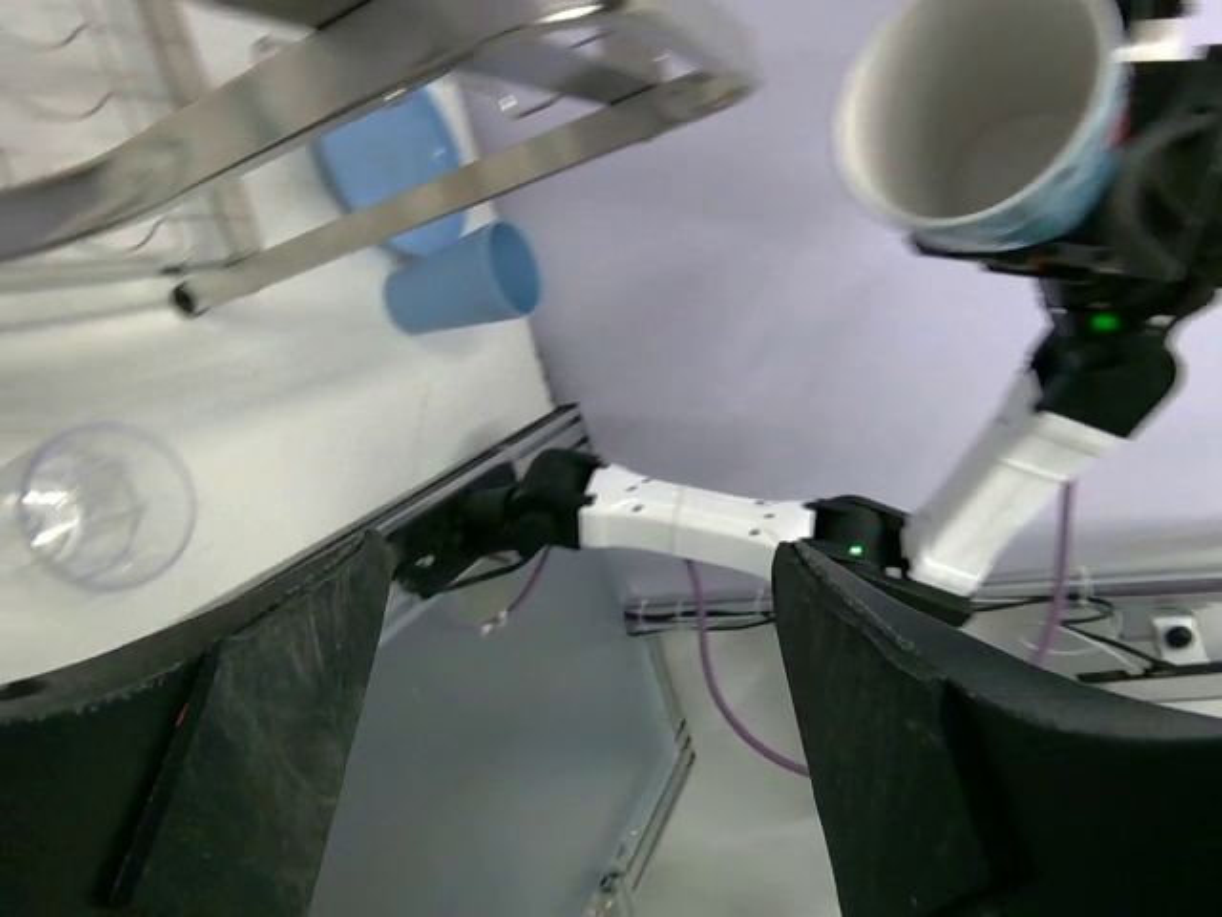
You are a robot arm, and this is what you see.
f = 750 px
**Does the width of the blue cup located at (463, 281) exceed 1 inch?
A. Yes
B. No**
A. Yes

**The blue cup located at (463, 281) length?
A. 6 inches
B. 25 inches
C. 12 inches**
A. 6 inches

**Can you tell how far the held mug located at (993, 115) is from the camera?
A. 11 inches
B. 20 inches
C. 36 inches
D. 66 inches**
A. 11 inches

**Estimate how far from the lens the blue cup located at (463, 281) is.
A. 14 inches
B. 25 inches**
B. 25 inches

